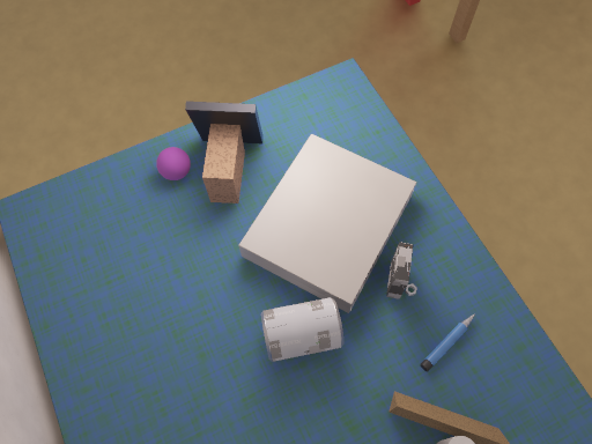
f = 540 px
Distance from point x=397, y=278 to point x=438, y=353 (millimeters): 133
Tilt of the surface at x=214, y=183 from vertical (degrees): 2
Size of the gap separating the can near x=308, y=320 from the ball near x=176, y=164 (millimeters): 279
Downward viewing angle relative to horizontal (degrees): 65
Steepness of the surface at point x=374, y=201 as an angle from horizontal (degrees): 0
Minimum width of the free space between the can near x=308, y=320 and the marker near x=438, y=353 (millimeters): 118
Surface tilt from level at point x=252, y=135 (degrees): 76
